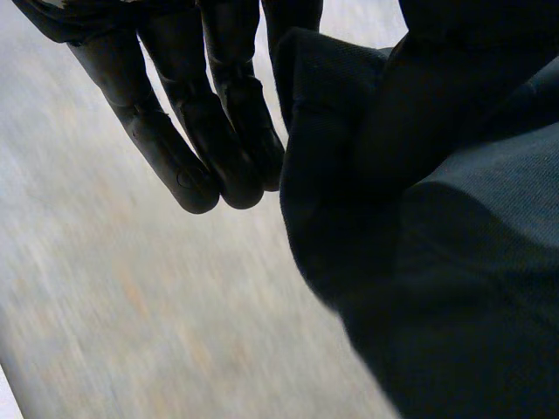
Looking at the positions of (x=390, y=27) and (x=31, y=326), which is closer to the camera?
(x=31, y=326)

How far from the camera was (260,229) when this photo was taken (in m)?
0.632

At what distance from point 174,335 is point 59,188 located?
1.106 ft

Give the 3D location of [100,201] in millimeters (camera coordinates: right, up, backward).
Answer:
(-324, 20, -616)

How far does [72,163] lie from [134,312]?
0.296 metres

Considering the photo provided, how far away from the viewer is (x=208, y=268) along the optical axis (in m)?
0.609

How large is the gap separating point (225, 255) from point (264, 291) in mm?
95

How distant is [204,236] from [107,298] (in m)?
0.194

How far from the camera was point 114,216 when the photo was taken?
24.14 inches

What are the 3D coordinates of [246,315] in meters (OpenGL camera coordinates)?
(-0.058, -0.180, -0.596)

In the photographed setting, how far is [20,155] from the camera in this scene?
0.621 meters

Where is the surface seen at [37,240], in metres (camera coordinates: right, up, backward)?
(-0.427, -0.050, -0.598)

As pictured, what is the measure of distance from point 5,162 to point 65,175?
10.9 centimetres

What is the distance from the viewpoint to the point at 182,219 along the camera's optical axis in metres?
0.621

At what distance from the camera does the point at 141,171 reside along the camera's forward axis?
0.631m

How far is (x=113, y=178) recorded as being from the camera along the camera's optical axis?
0.625 m

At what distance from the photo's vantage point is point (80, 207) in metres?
0.612

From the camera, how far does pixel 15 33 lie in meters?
0.651

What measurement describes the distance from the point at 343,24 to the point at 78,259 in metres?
0.681
